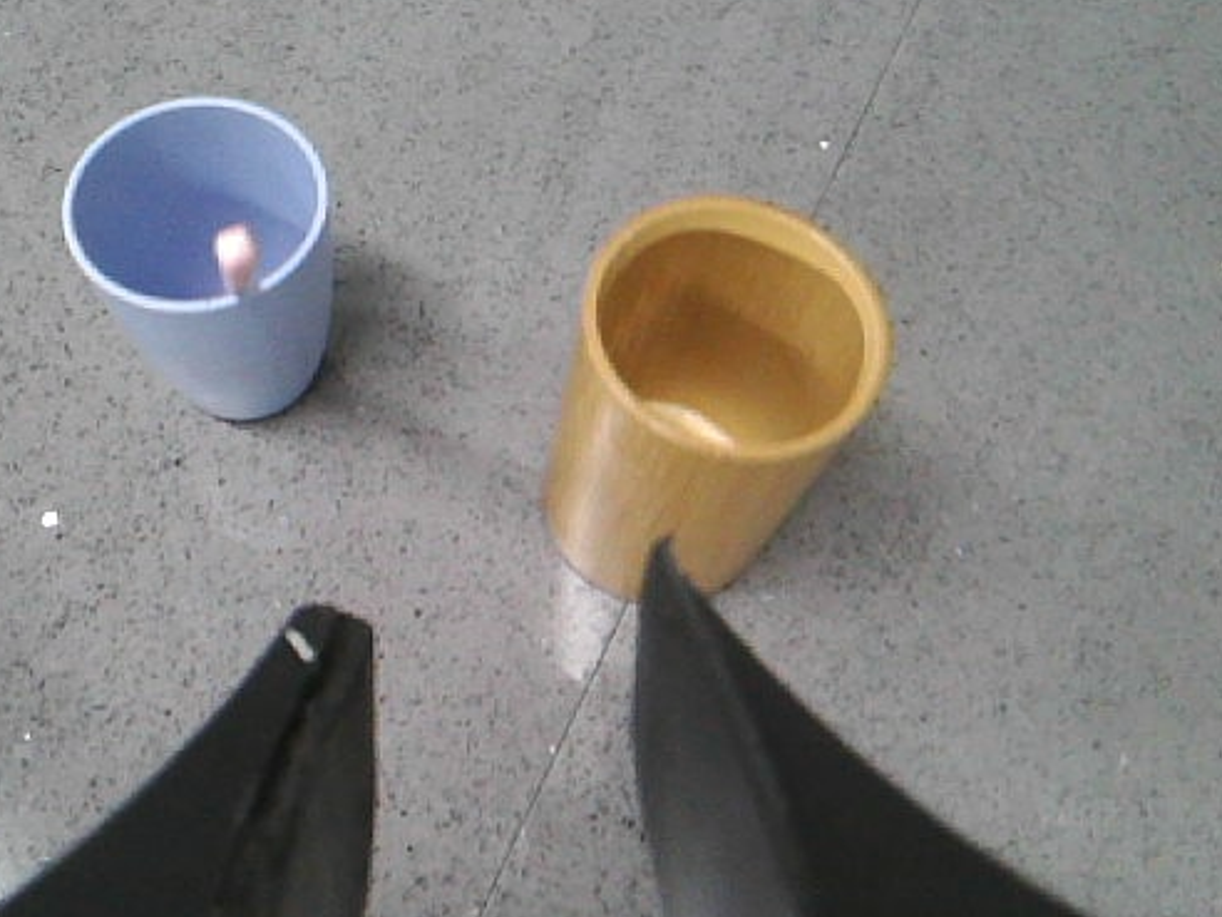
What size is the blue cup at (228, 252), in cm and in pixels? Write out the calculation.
Physical span ≈ 10.7 cm
Edges: (131, 116), (314, 372)
Span in the image = sqrt((314 - 131)^2 + (372 - 116)^2) = 315 px
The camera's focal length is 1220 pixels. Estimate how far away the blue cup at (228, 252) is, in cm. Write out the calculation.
Distance = focal length * physical span / span in the image = 1220 * 10.7 / 315 = 41.4 cm
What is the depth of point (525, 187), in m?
0.505
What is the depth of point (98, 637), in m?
0.412
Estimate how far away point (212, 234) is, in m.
0.433
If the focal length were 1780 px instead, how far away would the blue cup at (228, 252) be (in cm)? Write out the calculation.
Distance = focal length * physical span / span in the image = 1780 * 10.7 / 315 = 60.5 cm
